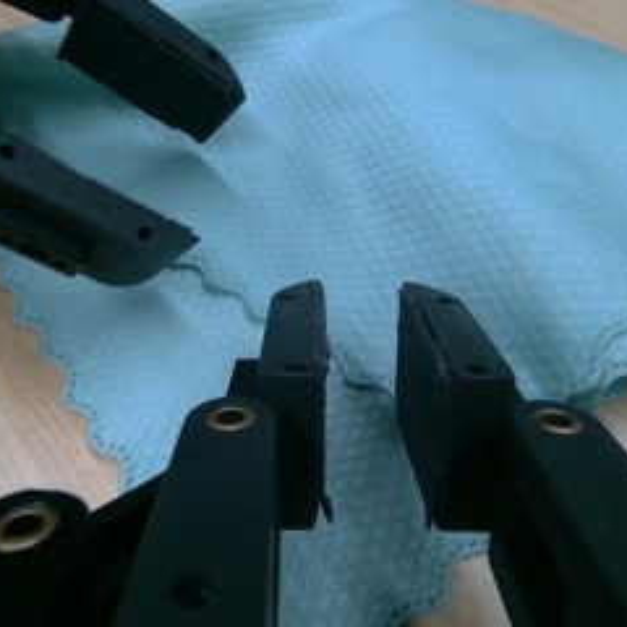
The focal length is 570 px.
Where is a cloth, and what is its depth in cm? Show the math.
Position in the image: (492, 158)
Edge pixels: (70, 406), (623, 53)
Size in pixels = sqrt((623 - 70)^2 + (406 - 53)^2) = 656 px
True size: about 16.0 cm
Depth = focal length * true size / size in pixels = 570 * 16.0 / 656 = 13.9 cm
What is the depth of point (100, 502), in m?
0.10
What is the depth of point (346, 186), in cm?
13.3
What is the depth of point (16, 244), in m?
0.11
